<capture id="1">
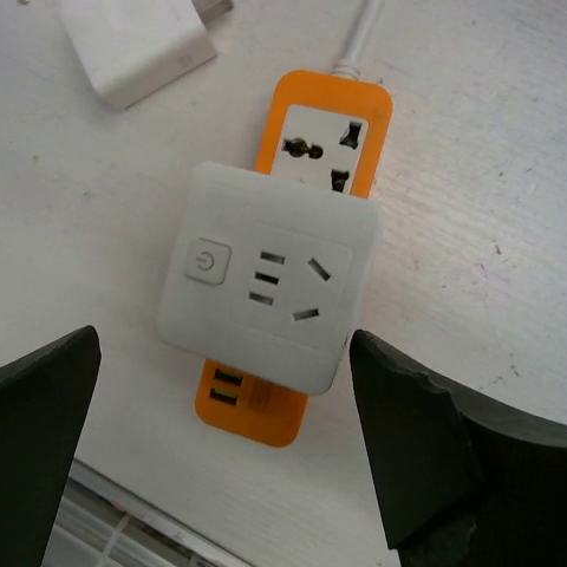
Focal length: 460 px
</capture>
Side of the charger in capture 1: left.
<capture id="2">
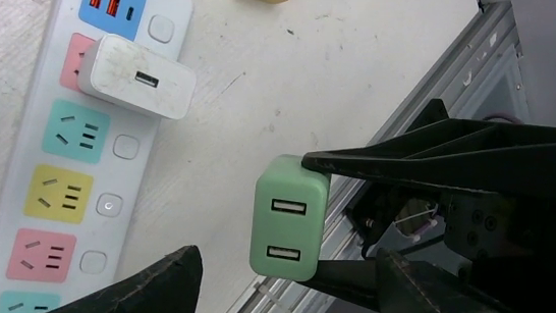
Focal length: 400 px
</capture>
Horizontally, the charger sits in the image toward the left.
